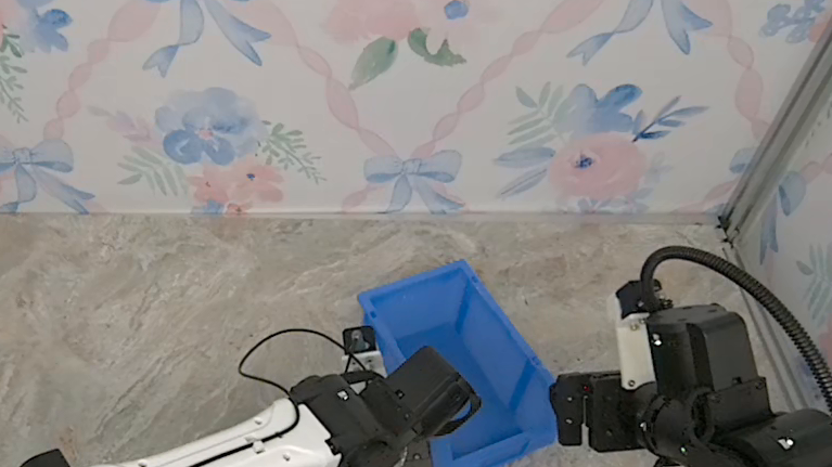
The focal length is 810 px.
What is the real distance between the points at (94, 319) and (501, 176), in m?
0.626
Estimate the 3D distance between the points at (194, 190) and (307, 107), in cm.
22.4
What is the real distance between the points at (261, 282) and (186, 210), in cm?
19.2
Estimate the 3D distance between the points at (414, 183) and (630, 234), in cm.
33.1
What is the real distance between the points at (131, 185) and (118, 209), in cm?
5.4
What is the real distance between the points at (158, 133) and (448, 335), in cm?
49.2
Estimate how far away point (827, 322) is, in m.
1.060
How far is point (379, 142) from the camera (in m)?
1.161
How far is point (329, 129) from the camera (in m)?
1.141
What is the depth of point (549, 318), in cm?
111.4
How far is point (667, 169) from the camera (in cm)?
119.4
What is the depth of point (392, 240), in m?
1.209
